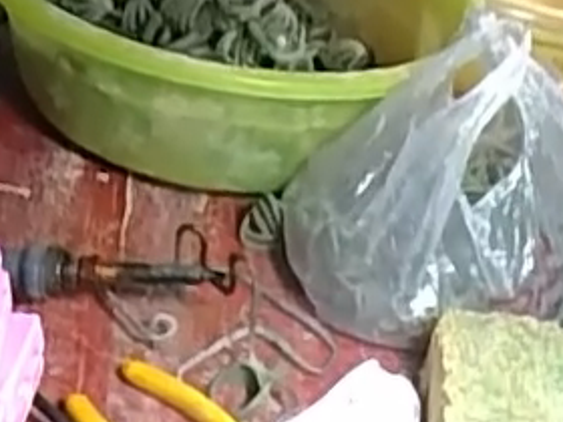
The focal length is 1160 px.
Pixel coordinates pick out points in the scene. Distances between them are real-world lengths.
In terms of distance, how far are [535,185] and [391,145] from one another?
0.214ft

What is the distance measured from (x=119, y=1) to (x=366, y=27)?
0.600ft

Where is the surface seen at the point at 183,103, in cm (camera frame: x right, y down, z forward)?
(-4.5, -4.9, 53.1)

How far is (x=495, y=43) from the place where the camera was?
0.519 m

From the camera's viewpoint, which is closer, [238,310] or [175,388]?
[175,388]

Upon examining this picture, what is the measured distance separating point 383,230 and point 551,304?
0.086 m

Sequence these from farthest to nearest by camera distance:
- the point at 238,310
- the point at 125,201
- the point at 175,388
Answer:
the point at 125,201
the point at 238,310
the point at 175,388

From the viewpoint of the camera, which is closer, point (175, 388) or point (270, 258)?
point (175, 388)

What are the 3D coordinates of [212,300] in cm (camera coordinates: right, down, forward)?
(-3.1, 4.0, 52.1)

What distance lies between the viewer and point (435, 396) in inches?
18.02

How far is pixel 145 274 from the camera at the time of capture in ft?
1.613

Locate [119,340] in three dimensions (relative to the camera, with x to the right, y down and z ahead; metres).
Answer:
(-0.069, 0.055, 0.494)

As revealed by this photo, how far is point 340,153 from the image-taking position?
539mm

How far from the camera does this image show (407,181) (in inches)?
19.88

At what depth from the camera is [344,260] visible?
513mm

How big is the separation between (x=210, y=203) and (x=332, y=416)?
154 millimetres

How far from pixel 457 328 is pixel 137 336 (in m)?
0.134

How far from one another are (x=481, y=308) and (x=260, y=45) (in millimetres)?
184

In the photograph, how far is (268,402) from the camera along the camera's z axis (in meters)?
0.474

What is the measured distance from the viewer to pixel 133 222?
568 millimetres

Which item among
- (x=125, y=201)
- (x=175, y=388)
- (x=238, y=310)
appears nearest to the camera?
(x=175, y=388)

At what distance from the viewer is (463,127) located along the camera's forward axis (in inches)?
19.25
